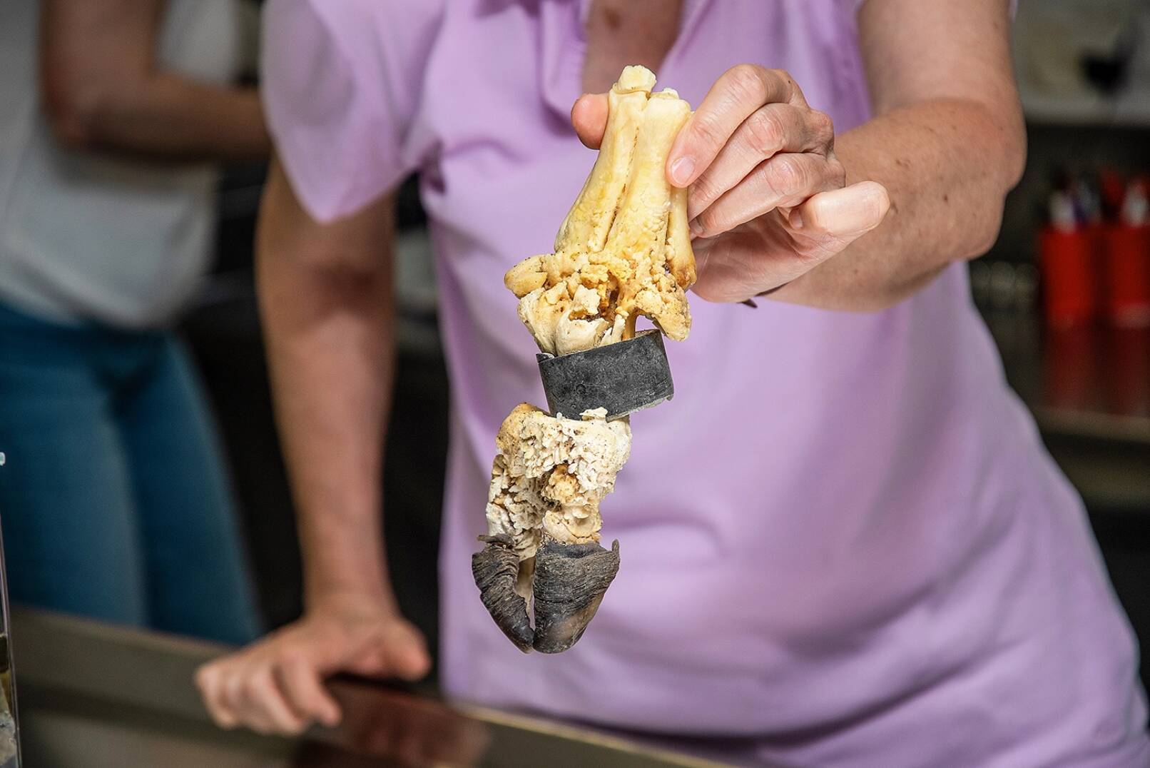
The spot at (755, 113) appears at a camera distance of 764 millimeters.
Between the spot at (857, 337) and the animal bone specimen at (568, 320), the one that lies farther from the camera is the spot at (857, 337).
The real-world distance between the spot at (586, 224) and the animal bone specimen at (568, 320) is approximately 45 millimeters.
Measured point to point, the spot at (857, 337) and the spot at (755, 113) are 355 millimeters apart.
